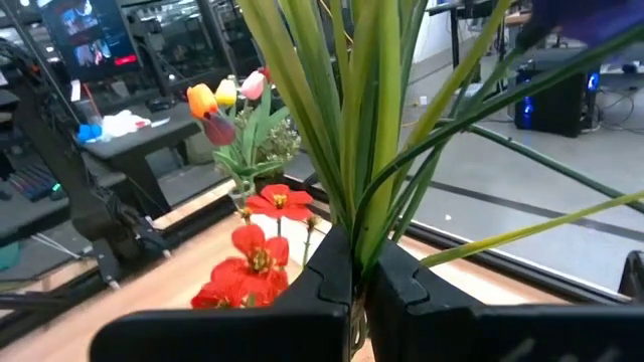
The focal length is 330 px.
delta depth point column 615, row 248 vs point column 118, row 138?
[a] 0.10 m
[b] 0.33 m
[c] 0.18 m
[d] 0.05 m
b
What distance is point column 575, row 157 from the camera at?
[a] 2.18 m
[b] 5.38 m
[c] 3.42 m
a
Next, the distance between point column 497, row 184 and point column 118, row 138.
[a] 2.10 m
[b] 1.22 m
a
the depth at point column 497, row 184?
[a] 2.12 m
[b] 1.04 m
a
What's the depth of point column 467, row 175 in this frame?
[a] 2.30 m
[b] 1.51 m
a
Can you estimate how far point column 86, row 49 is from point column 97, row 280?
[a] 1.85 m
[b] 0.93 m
b
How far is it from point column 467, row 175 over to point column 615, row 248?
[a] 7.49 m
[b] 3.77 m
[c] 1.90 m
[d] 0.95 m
d
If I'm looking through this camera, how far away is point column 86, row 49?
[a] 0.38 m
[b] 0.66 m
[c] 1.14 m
c
